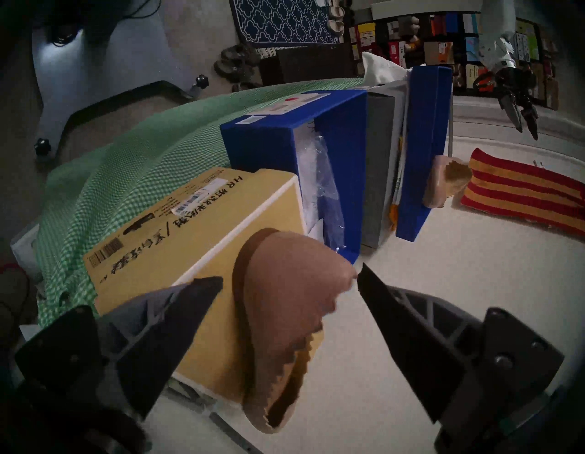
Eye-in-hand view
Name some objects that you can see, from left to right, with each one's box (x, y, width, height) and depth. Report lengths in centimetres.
yellow cardboard box: [84, 168, 222, 235], 13.2 cm
black shoe: [214, 59, 40, 24], 111.7 cm
blue box: [220, 90, 147, 173], 30.5 cm
black shoe: [221, 43, 40, 24], 113.4 cm
blue patterned rug: [230, 0, 109, 47], 116.5 cm
black shoe: [232, 81, 31, 11], 119.3 cm
clear plastic bag: [314, 132, 31, 121], 37.6 cm
gray box: [362, 81, 45, 167], 27.7 cm
blue box: [396, 66, 56, 175], 29.2 cm

